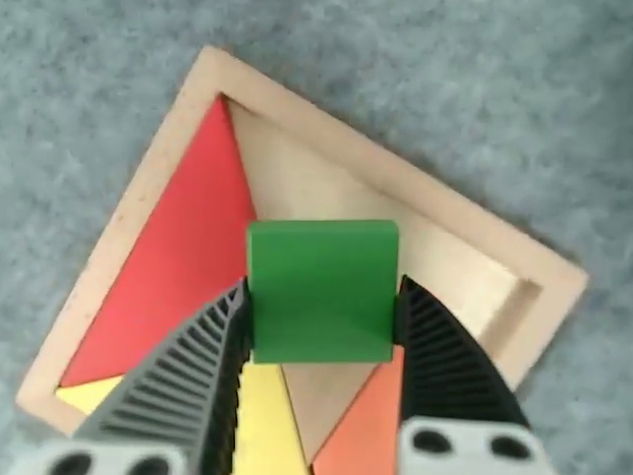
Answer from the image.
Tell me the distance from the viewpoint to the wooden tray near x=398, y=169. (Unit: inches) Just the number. 4.9
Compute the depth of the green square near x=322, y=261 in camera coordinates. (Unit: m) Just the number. 0.116
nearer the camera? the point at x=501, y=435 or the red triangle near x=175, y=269 point at x=501, y=435
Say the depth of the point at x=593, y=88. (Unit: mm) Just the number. 128
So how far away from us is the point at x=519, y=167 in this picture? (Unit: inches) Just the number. 5.2
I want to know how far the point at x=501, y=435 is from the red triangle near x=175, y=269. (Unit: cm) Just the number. 9.4
